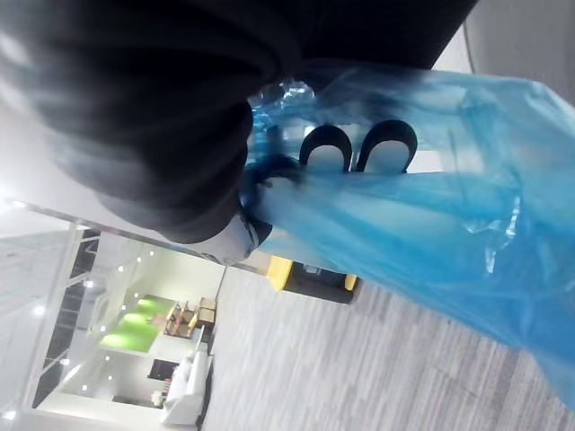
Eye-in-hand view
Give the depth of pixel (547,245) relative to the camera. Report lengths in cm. 9 cm.
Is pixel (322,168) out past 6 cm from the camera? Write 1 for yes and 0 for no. 1
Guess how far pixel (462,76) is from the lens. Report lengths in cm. 10 cm.
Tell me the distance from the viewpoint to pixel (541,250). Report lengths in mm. 90 mm.
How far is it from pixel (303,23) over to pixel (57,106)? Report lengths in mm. 54 mm.
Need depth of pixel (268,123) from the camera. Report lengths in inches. 4 in.
